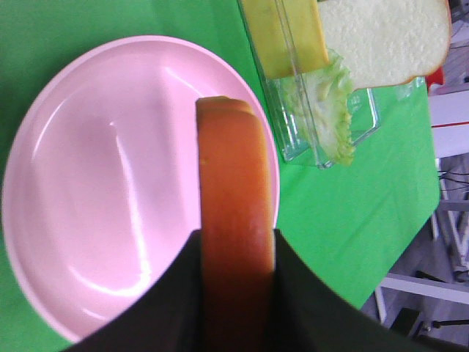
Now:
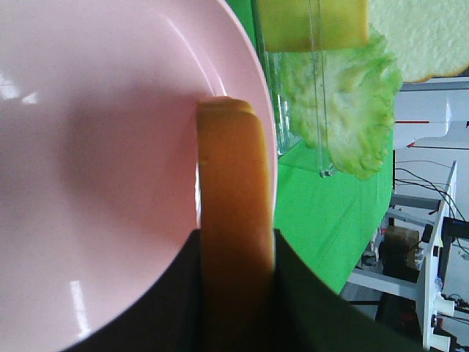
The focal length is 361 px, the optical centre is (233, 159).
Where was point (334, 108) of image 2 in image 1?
[317, 114]
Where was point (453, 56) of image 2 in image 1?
[426, 58]
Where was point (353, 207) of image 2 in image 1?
[387, 202]
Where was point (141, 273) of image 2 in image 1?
[180, 237]
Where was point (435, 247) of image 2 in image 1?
out of view
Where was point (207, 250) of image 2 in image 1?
moved
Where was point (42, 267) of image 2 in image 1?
[118, 225]
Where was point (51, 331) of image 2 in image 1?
[126, 265]
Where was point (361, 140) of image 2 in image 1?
[336, 135]
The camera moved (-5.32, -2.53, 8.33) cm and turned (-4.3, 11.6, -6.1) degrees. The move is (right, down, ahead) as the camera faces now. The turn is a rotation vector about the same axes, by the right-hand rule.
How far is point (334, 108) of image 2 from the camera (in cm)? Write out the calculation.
Match in image 1: (317, 114)
Lens distortion: small
With the camera's turn undone = (317, 114) rotated by (4.3, -11.6, 6.1) degrees = (249, 93)
Shift in x = 249 - 334 = -85 px
Pixels from centre = 249 - 233 = 16 px
Depth = (focal length * move right - pixels from centre * move ahead) / shift = (361 * (-5.32) - 16 * 8.33) / (-85) = (-1920.52 - 133.28) / (-85) = -2053.8 / (-85) = 24.2 cm
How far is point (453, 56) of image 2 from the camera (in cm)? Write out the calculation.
Match in image 1: (426, 58)
Lens distortion: small
With the camera's turn undone = (426, 58) rotated by (4.3, -11.6, 6.1) degrees = (353, 54)
Shift in x = 353 - 453 = -100 px
Pixels from centre = 353 - 233 = 120 px
Depth = (focal length * move right - pixels from centre * move ahead) / shift = (361 * (-5.32) - 120 * 8.33) / (-100) = (-1920.52 - 999.6) / (-100) = -2920.12 / (-100) = 29.2 cm
